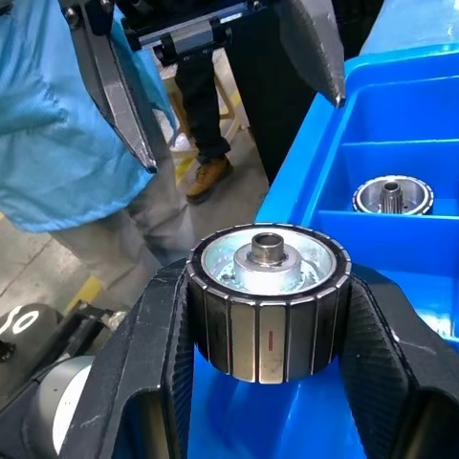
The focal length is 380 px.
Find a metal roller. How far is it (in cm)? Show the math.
Position in the image: (270, 284)
Edge pixels: (189, 303), (345, 303)
Apparent span = 345 - 189 = 156 px
Physical span: about 3.3 cm
Distance = focal length * physical span / apparent span = 380 * 3.3 / 156 = 8.0 cm
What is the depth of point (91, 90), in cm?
13.3
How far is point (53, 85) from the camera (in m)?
0.532
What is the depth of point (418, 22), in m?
0.364
